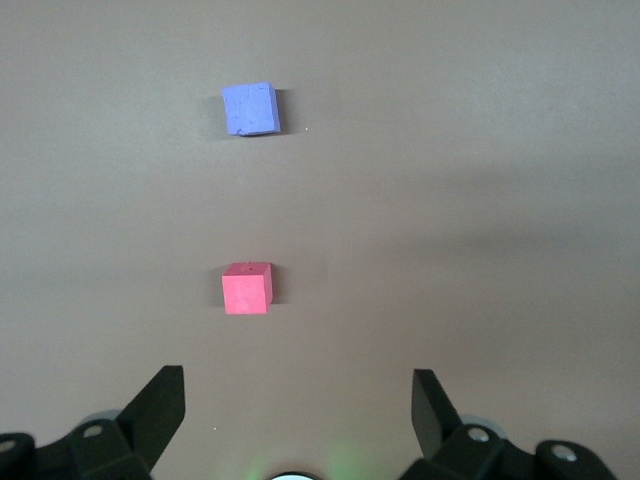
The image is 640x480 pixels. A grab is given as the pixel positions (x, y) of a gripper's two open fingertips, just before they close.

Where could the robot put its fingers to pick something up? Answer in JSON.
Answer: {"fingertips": [[224, 266], [277, 292]]}

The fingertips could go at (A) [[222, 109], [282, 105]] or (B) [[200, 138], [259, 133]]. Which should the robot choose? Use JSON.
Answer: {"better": "A", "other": "finger_hits_object"}

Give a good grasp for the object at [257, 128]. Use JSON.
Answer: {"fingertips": [[224, 114], [283, 108]]}

